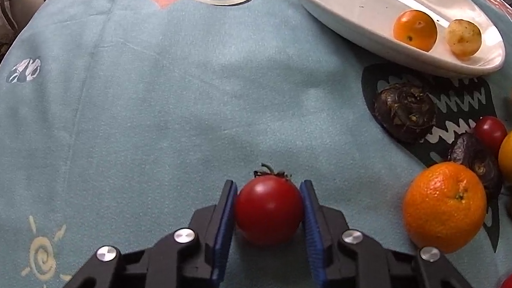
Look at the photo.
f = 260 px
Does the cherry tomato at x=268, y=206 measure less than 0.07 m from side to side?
Yes.
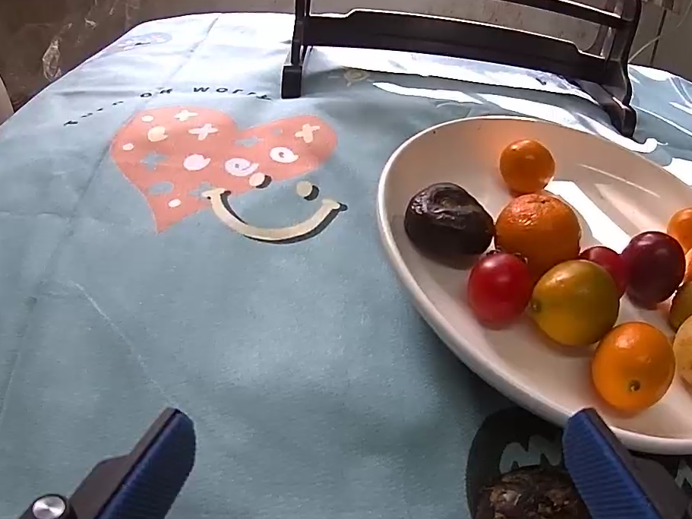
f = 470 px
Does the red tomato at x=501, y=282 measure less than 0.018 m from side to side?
No.
